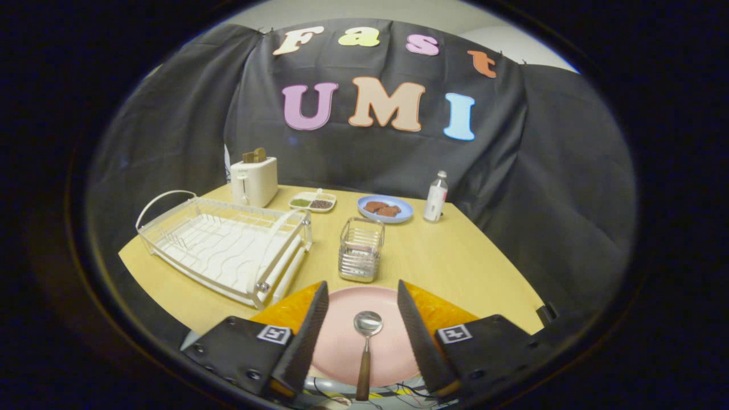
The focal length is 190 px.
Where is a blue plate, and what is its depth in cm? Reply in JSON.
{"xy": [390, 220], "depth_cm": 58.8}
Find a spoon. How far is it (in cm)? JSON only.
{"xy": [368, 320], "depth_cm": 24.7}
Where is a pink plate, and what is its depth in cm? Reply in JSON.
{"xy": [340, 343], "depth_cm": 20.6}
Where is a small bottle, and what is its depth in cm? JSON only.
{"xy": [439, 187], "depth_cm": 59.5}
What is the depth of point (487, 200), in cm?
89.6
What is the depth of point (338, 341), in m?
0.210
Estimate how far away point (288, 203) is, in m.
0.668
